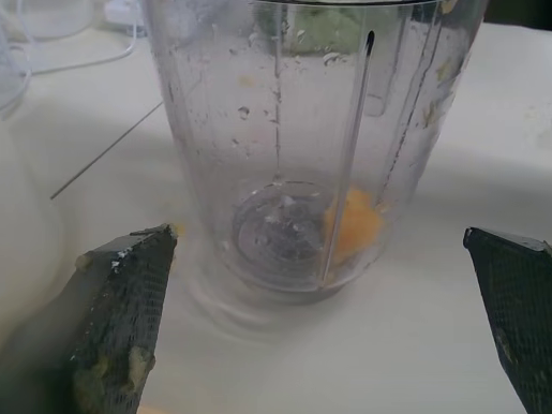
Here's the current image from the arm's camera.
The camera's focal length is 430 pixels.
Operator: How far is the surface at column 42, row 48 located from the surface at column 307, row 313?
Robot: about 42.4 cm
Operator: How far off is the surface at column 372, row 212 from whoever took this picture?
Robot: about 17.6 cm
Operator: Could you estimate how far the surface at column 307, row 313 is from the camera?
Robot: about 21.9 cm
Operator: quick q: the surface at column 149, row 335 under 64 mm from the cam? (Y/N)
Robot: N
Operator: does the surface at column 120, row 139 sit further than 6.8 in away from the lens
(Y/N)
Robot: Y
